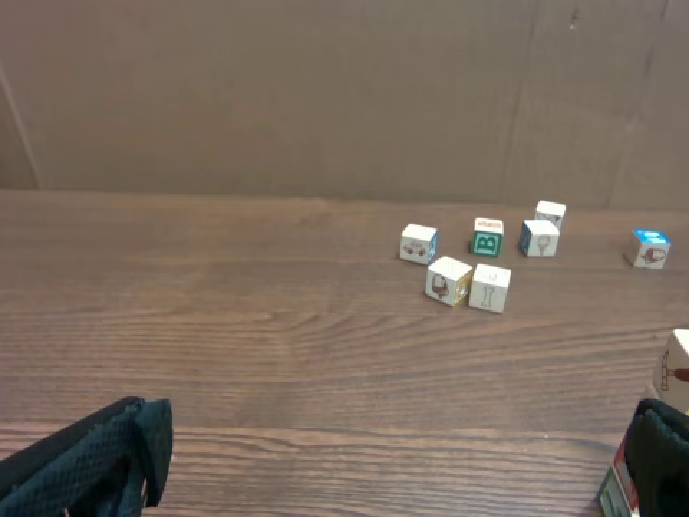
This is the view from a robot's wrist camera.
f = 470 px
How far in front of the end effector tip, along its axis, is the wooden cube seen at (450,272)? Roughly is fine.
~29 centimetres.

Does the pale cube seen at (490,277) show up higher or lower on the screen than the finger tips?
Higher.

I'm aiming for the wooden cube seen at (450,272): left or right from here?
Right.

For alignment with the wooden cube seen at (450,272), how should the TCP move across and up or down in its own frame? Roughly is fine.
Right by 6 centimetres, then down by 12 centimetres.

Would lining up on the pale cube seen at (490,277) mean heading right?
Yes.

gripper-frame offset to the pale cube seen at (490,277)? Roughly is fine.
Right by 10 centimetres, then down by 12 centimetres, then forward by 29 centimetres.

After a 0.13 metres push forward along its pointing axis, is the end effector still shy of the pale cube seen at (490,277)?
Yes.

